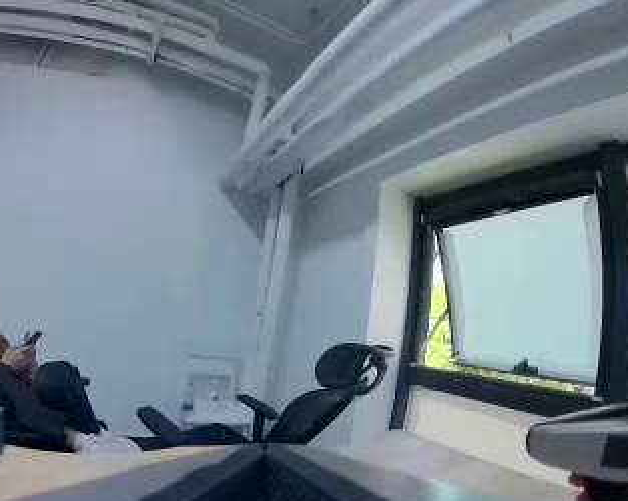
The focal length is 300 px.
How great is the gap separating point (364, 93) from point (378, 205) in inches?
20.37

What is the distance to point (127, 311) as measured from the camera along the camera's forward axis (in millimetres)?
1640

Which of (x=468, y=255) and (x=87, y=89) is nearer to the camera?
(x=468, y=255)

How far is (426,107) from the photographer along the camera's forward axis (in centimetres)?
129.0

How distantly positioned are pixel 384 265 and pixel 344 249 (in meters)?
0.28

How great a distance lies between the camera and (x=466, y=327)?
1.52m

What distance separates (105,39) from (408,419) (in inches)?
115.40

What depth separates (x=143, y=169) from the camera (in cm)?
187.6

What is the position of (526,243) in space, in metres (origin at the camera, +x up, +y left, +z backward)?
(0.057, -0.959, -1.277)

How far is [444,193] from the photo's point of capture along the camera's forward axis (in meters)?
1.53

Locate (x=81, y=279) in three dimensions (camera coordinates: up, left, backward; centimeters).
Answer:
(-13.8, 141.5, -151.0)

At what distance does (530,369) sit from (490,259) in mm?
546

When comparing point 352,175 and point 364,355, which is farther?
point 352,175

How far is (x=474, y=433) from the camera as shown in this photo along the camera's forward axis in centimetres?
109.2

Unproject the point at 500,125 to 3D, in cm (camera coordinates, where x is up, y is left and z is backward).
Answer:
(46.6, -68.2, -103.4)

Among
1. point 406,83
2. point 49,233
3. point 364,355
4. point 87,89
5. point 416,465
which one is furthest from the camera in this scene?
point 87,89

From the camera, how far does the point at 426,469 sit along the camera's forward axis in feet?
2.02

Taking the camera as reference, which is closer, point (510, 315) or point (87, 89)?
point (510, 315)

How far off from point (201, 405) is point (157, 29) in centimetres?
237.7

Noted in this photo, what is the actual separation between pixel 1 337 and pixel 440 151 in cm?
197.4

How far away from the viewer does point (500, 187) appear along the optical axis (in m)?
1.28

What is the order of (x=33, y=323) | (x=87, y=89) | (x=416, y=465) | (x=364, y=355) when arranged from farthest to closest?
(x=87, y=89)
(x=33, y=323)
(x=364, y=355)
(x=416, y=465)

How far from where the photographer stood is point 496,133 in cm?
104.1
